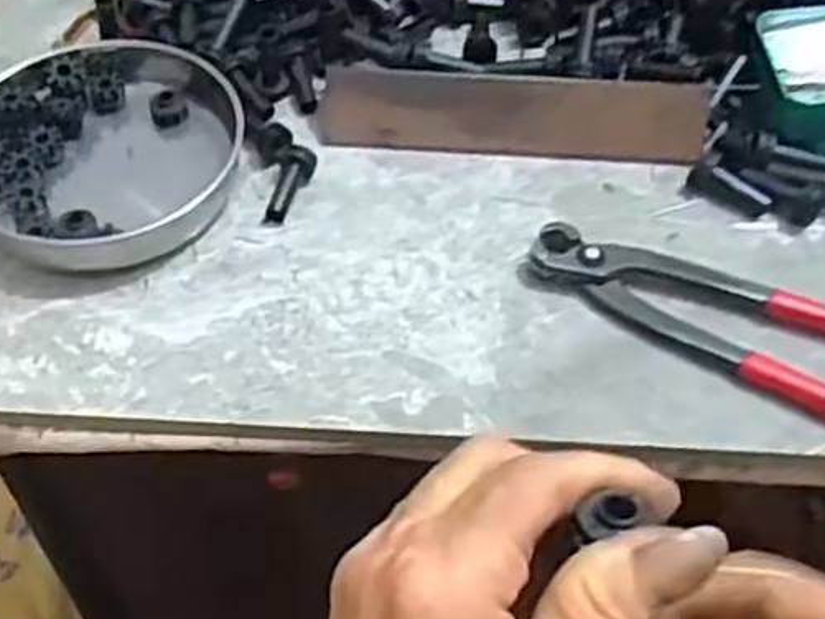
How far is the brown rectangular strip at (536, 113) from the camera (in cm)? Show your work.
Edge pixels: (318, 104), (705, 126)
Actual size ≈ 18.6 cm
Size in pixels = √((705 - 318)² + (126 - 104)²) = 388 px
Focal length ≈ 1040 px
Distance = focal length × actual size / size in pixels = 1040 × 18.6 / 388 = 49.9 cm
